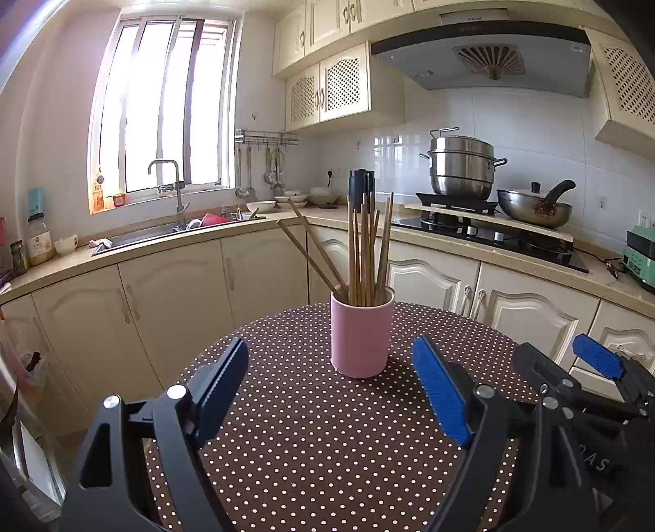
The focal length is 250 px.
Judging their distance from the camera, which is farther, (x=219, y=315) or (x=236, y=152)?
(x=236, y=152)

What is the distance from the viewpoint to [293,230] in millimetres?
1172

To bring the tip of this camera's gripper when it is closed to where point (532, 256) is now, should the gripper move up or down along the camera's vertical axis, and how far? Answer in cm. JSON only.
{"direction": "up", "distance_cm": 8.5}

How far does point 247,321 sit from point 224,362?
3.606ft

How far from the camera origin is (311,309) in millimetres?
510

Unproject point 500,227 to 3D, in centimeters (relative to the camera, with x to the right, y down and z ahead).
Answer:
(61.1, -16.4, 74.4)

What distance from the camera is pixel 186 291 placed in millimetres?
884

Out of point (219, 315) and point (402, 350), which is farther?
point (219, 315)

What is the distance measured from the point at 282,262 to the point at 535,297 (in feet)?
3.408

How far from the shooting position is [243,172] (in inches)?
58.41

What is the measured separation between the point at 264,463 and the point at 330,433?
0.270 feet

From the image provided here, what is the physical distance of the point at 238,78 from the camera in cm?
123.3

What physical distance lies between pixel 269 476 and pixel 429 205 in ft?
3.178

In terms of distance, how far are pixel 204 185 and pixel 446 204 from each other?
1392 mm

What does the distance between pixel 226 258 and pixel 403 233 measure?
697 mm

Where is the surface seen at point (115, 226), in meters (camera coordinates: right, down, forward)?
(-1.193, -0.264, 1.004)

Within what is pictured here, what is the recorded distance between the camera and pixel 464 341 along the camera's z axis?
0.385 m

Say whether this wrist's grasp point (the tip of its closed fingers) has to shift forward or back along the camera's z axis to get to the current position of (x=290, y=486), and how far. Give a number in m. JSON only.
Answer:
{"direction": "forward", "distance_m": 0.043}

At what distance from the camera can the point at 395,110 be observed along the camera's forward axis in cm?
116.4

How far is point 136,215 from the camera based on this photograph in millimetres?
1088

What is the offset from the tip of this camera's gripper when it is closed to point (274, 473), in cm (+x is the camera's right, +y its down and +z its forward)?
(-5.4, 16.2, 5.6)

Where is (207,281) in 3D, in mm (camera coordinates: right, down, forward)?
(-496, 33, 942)

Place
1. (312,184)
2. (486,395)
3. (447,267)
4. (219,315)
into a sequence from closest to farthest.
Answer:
(486,395) < (447,267) < (219,315) < (312,184)

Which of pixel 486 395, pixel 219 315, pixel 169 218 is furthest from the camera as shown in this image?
pixel 169 218

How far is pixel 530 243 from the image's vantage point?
2.333ft

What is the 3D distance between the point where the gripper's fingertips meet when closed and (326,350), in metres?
0.269

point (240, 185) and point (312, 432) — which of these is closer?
point (312, 432)
